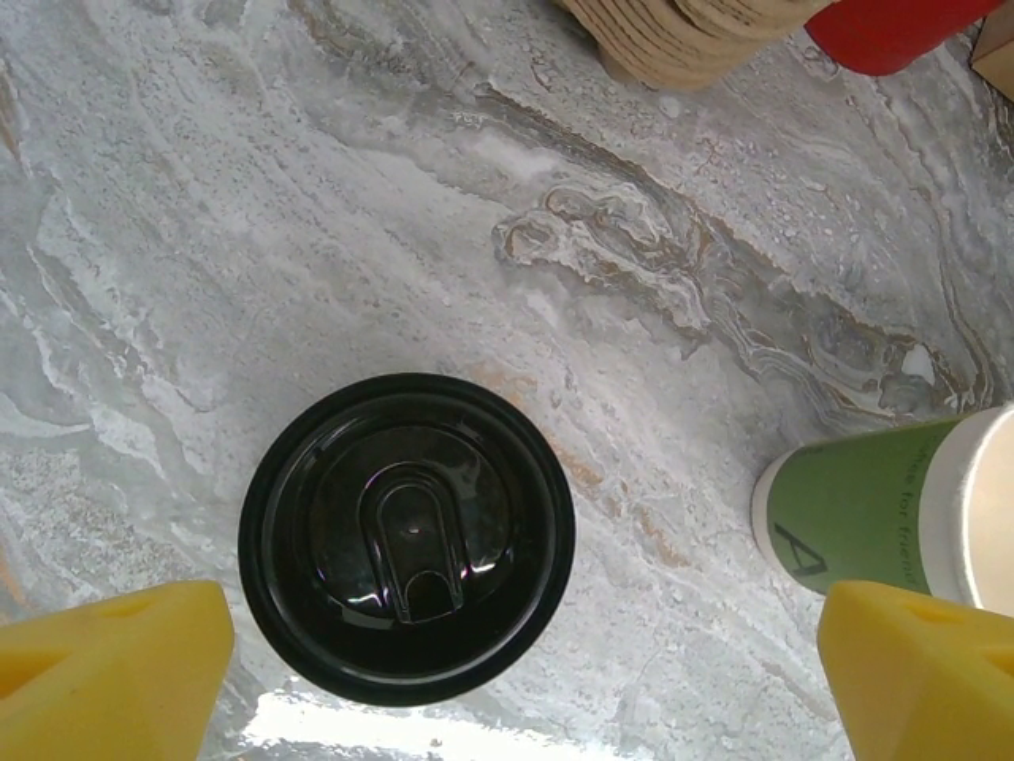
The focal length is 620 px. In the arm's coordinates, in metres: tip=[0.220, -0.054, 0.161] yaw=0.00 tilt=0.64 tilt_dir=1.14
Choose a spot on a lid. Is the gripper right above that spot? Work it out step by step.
Lid: at (406, 536)
Going straight down, the gripper lands at: (423, 535)
Error right in the image: about -0.005 m
Error up in the image: about 0.000 m
Image right, in the arm's axes = (cos(yaw), sin(yaw)) = (cos(0.00), sin(0.00)) = (1.000, 0.000)
Image up, in the arm's axes = (-sin(yaw), cos(yaw)) = (0.000, 1.000)
Move = error right * image right + error up * image up = -0.005 * (1.000, 0.000) + 0.000 * (0.000, 1.000) = (-0.005, 0.000) m
Target = tip + move = (0.220, -0.054) + (-0.005, 0.000) = (0.215, -0.054) m
Distance to move = sqrt((-0.005)^2 + 0.000^2) = 0.005 m
Lined up (within 0.02 m)? 0.005 < 0.02, so yes
